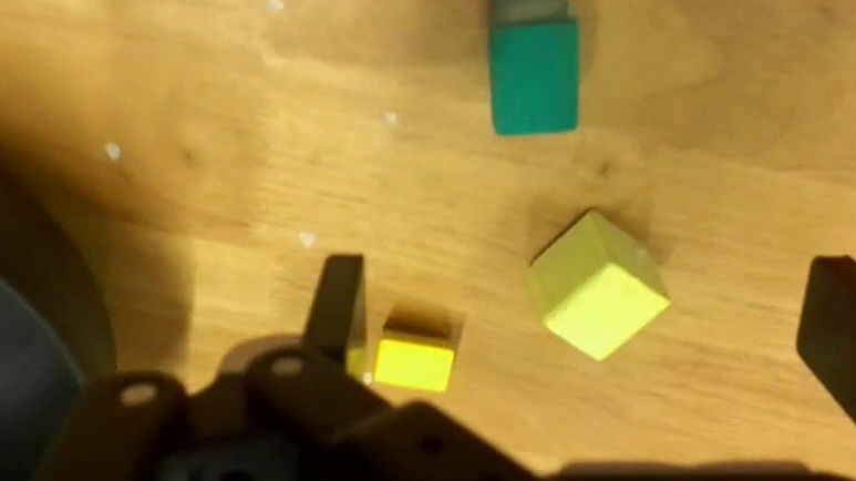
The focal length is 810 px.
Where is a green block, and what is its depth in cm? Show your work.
Location: (534, 37)
Endpoints: (489, 61), (578, 59)
Apparent span = sqrt((578 - 489)^2 + (61 - 59)^2) = 89 px
Actual span: about 2.4 cm
Distance from the camera = focal length * actual span / apparent span = 810 * 2.4 / 89 = 21.8 cm
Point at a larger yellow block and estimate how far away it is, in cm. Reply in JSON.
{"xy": [592, 277], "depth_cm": 26.4}
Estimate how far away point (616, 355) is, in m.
0.33
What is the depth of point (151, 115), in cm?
27.5
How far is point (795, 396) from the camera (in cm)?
33.3
